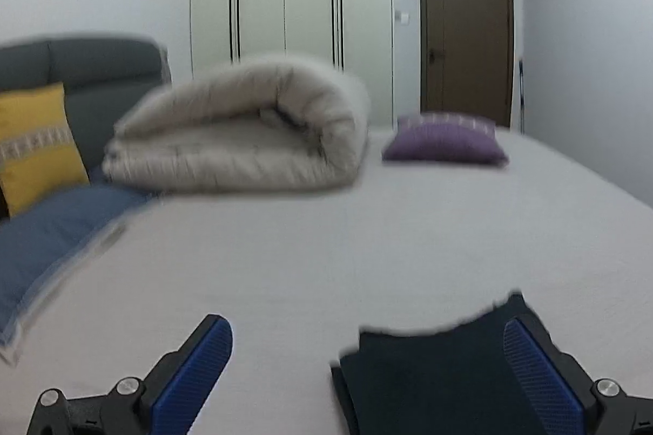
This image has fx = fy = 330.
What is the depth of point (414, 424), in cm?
24.7
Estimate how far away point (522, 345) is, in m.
0.092
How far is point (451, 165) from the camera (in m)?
1.024
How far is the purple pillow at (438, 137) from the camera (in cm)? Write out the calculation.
True size ≈ 33.8 cm
Opposite edges: (395, 136), (496, 140)
Size in the image = √((496 - 395)² + (140 - 136)²) = 101 px
Depth = focal length × true size / size in the image = 330 × 33.8 / 101 = 110.4 cm
